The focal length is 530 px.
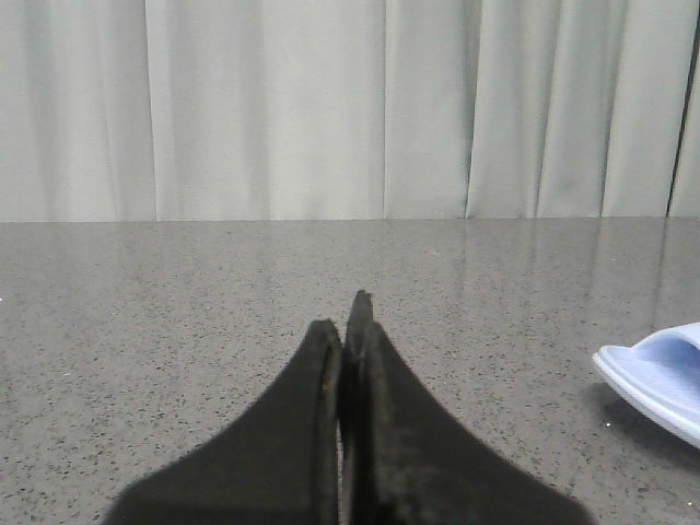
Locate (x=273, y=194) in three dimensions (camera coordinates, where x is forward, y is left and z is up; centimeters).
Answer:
(74.6, 10.7, 6.1)

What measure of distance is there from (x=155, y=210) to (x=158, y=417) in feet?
1.61

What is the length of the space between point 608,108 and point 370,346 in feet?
2.47

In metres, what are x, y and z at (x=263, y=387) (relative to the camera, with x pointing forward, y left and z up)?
(0.329, 0.054, -0.091)

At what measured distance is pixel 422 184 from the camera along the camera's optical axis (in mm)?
747

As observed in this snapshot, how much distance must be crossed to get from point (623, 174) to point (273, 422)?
79.6 centimetres

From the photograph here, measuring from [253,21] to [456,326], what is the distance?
0.48 m

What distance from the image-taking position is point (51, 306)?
45.7 centimetres

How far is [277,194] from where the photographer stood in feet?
2.45

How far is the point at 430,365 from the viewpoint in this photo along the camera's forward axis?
355 millimetres

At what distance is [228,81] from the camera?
2.289 ft

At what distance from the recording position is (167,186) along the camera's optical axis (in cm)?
73.4

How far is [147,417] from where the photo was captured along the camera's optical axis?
30.1 cm

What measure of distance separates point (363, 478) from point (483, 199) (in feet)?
2.33

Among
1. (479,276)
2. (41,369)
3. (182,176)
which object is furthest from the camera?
(182,176)

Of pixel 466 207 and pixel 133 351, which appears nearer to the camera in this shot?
pixel 133 351

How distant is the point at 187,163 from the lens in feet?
2.38

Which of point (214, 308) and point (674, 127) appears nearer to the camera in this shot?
point (214, 308)

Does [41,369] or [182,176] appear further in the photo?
[182,176]

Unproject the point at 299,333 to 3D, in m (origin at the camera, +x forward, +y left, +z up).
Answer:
(0.404, 0.039, -0.071)

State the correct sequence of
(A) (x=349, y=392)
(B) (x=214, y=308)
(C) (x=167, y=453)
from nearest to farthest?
(A) (x=349, y=392), (C) (x=167, y=453), (B) (x=214, y=308)

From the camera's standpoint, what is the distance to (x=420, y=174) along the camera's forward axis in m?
0.74

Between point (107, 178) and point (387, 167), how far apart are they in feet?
1.24
